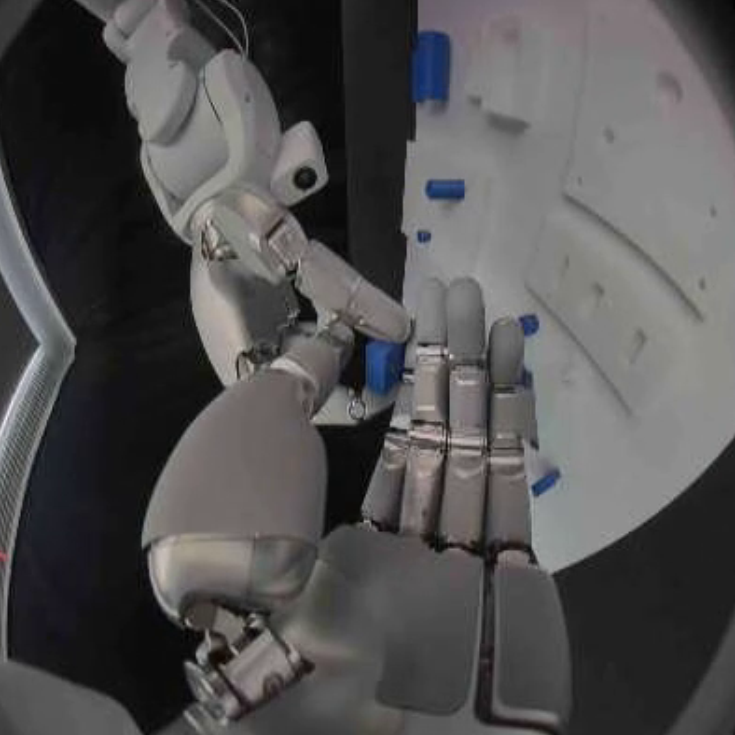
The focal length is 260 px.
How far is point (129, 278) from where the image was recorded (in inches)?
34.89

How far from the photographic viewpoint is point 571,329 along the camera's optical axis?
0.144 meters

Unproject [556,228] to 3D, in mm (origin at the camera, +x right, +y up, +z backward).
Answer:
(133, 78, -141)

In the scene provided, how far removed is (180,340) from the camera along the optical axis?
32.54 inches

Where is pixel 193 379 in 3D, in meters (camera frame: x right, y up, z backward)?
(-0.581, -0.028, -0.727)

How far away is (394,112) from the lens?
0.312m

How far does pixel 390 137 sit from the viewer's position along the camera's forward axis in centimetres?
34.6

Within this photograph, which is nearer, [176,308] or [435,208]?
[435,208]

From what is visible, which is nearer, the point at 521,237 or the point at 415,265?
the point at 521,237

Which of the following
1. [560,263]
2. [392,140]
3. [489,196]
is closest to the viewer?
[560,263]

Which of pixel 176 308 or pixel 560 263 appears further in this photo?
pixel 176 308

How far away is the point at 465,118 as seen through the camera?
19.1 cm

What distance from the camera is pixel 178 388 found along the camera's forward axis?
0.704 metres

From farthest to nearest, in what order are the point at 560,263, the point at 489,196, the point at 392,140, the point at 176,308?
1. the point at 176,308
2. the point at 392,140
3. the point at 489,196
4. the point at 560,263

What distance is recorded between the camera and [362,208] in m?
0.566

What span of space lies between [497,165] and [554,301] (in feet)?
0.342

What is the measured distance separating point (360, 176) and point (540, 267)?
18.93 inches

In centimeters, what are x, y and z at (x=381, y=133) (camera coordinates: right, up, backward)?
(2.8, 32.1, -37.0)

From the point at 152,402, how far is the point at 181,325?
0.307 meters

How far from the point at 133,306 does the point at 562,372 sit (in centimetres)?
160.0

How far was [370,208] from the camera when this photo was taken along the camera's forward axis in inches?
20.31

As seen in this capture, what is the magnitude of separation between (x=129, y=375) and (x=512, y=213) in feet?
3.959

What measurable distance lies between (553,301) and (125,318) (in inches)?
62.04
